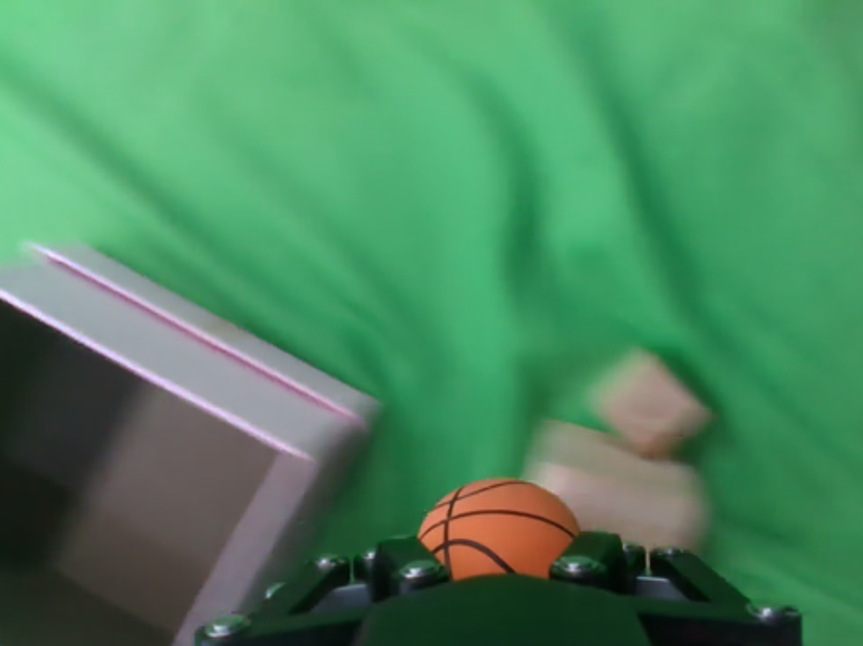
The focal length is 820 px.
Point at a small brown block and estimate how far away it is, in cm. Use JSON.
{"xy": [643, 401], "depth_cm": 33.1}
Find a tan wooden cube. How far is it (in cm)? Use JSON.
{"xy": [636, 497], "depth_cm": 30.6}
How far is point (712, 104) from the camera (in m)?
0.338
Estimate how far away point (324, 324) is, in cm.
36.2
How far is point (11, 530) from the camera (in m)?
0.385
